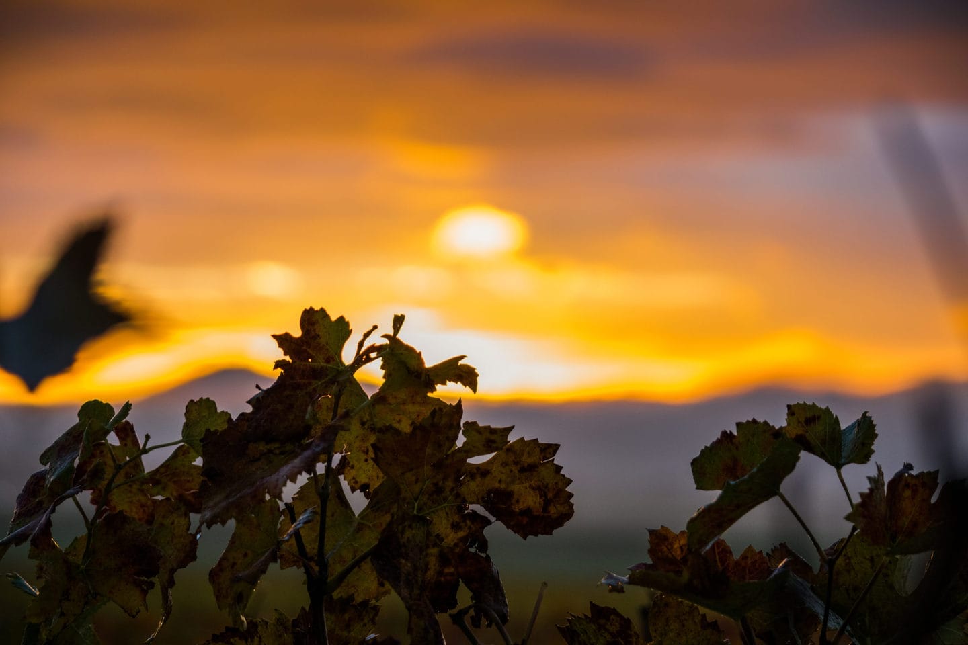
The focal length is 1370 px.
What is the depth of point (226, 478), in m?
0.774
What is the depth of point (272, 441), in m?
0.774
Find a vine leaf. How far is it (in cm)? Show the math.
Pixel: (275, 424)
Edge pixels: (211, 525), (343, 318)
Size in pixels = √((343 − 211)² + (525 − 318)²) = 246 px
Physical size ≈ 13.9 cm
Depth = focal length × physical size ÷ size in pixels = 1370 × 13.9 ÷ 246 = 77.4 cm
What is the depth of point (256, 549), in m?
0.797
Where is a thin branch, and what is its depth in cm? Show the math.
Pixel: (300, 543)
Edge pixels: (288, 502), (310, 583)
Size in pixels = √((310 − 288)² + (583 − 502)²) = 84 px
Physical size ≈ 4.7 cm
Depth = focal length × physical size ÷ size in pixels = 1370 × 4.7 ÷ 84 = 76.7 cm
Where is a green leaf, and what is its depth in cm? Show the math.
Pixel: (708, 574)
Edge pixels: (632, 567), (781, 588)
Size in pixels = √((781 − 632)² + (588 − 567)²) = 150 px
Physical size ≈ 7.7 cm
Depth = focal length × physical size ÷ size in pixels = 1370 × 7.7 ÷ 150 = 70.3 cm
